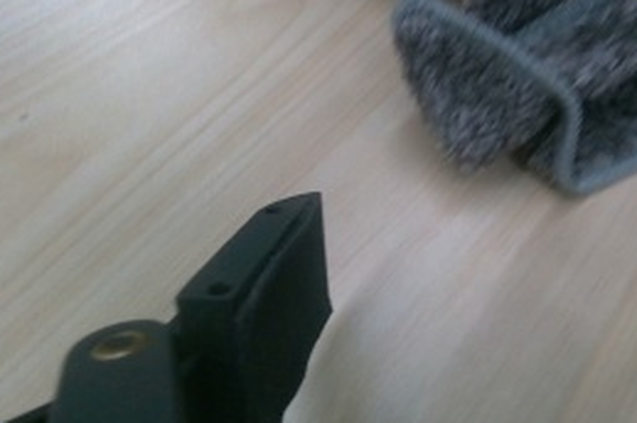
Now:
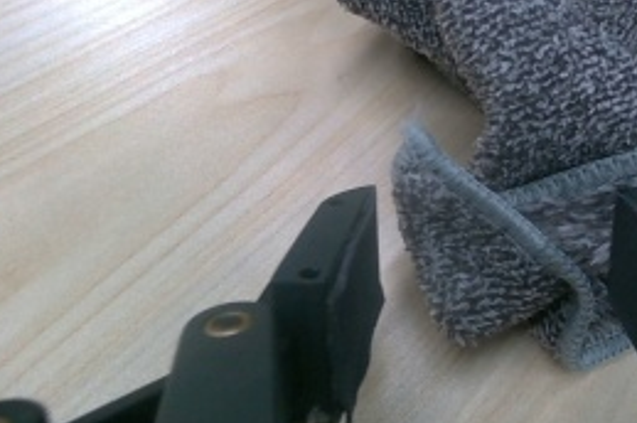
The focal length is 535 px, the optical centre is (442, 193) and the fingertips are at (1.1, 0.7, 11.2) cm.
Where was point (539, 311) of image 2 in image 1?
[534, 135]
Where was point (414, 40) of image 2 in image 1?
out of view
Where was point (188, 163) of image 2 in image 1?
[210, 61]
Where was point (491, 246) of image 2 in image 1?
[485, 74]
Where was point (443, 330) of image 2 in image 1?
[451, 159]
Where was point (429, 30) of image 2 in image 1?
out of view
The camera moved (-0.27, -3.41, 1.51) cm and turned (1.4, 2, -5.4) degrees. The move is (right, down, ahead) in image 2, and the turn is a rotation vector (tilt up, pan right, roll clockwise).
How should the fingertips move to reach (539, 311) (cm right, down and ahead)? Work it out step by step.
Same point in image 1: (534, 135)
Lens distortion: small
Without the rotation = (534, 135) rotated by (-1.4, -2, 5.4) degrees = (519, 156)
Shift in y = 156 − 311 = -155 px
Pixels from centre = 156 − 193 = -37 px
Depth = (focal length × move down − pixels from centre × move ahead) ÷ shift = (535 × (-3.41) − (-37) × 1.51) ÷ (-155) = (-1824.35 − (-55.87)) ÷ (-155) = -1768.48 ÷ (-155) = 11.4 cm
Right of the camera = (x − centre x) × depth ÷ focal length = (539 − 442) × 11.4 ÷ 535 = 2.1 cm
Down from the camera = (y − centre y) × depth ÷ focal length = (311 − 193) × 11.4 ÷ 535 = 2.5 cm
From the fingertips = (right, down, depth) − fingertips = (2.1, 2.5, 11.4) − (1.1, 0.7, 11.2) = (1.0, 1.8, 0.2) cm
If I closed now, would that point be between the fingertips? no
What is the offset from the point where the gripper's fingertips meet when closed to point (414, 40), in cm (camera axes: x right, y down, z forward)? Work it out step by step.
Same point in image 1: out of view, so can't triangulate
Estimated depth ≈ 15.0 cm
Right of the camera = (x − centre x) × depth ÷ focal length = (414 − 442) × 15.0 ÷ 535 = -0.8 cm
Down from the camera = (y − centre y) × depth ÷ focal length = (40 − 193) × 15.0 ÷ 535 = -4.3 cm
From the fingertips = (right, down, depth) − fingertips = (-0.8, -4.3, 15.0) − (1.1, 0.7, 11.2) = (-1.9, -5.0, 3.8) cm
If I closed now, would that point be between the fingertips? no
